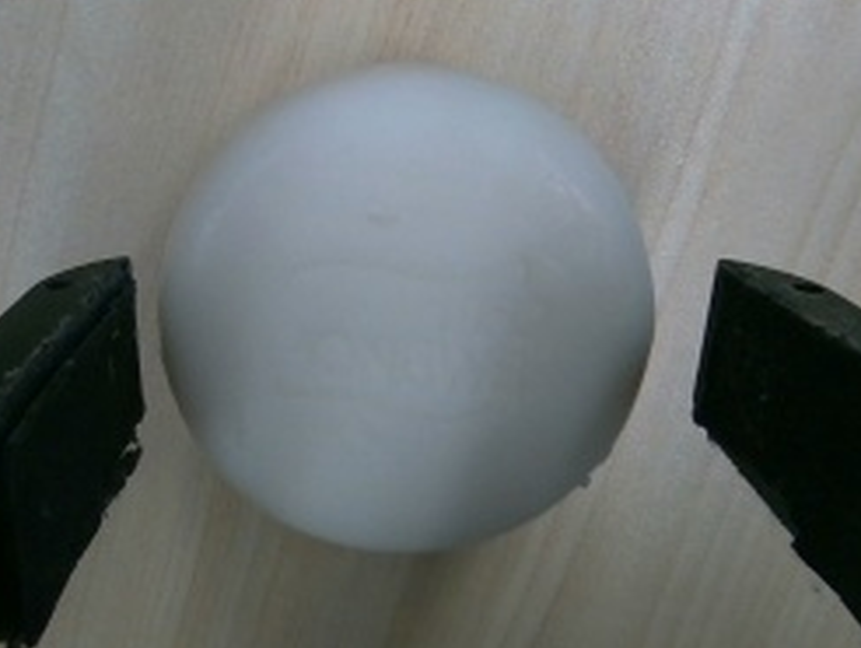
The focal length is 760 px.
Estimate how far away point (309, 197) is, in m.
0.077
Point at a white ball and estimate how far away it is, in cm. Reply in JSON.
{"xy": [407, 309], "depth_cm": 7.7}
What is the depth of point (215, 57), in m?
0.122
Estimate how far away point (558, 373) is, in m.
0.094
